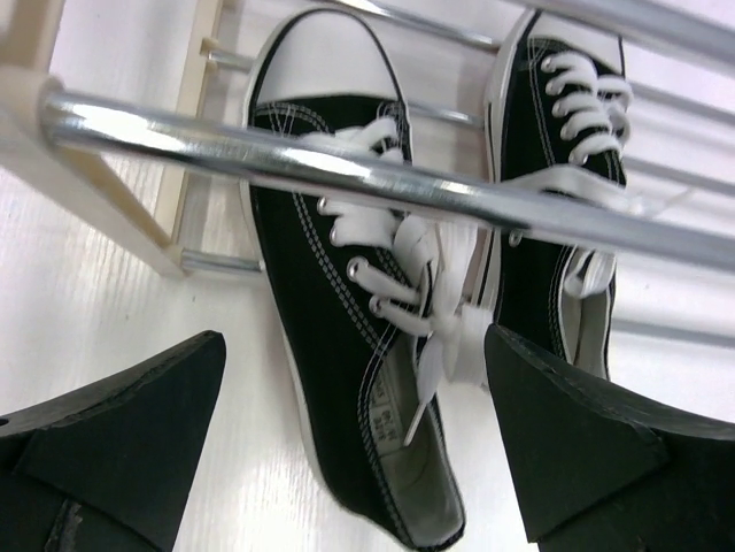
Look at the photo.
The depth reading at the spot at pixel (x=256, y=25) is 28.5 cm.
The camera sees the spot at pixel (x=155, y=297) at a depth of 25.4 cm.
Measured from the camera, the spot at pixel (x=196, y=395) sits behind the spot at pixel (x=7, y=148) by 4.0 cm.
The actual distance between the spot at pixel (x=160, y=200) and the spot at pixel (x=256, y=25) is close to 13.2 cm.
